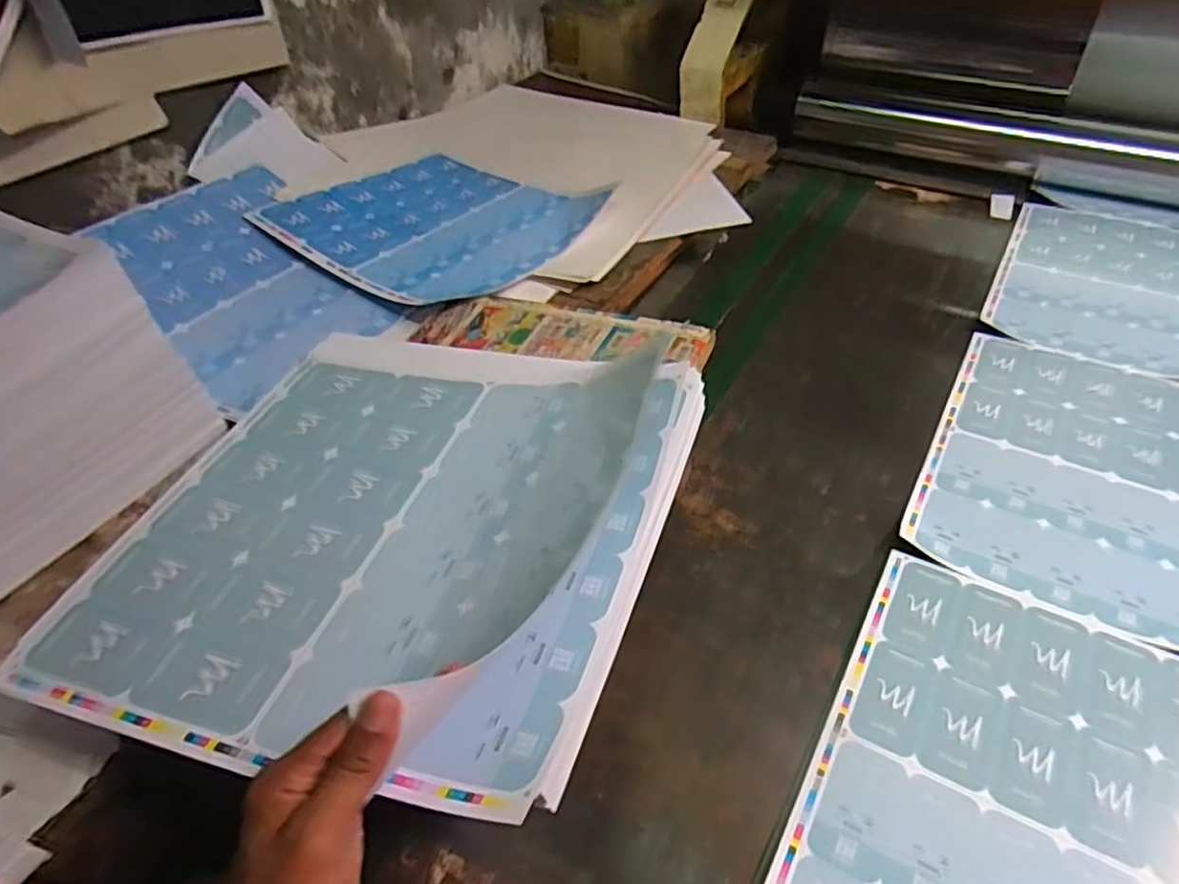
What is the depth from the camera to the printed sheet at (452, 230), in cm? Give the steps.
Opposite edges: (282, 244), (613, 187)
Actual size across the view ≈ 46.9 cm
Size in the image = √((613 - 282)² + (244 - 187)²) = 336 px
Focal length ≈ 690 px
Depth = focal length × actual size / size in the image = 690 × 46.9 / 336 = 96.3 cm
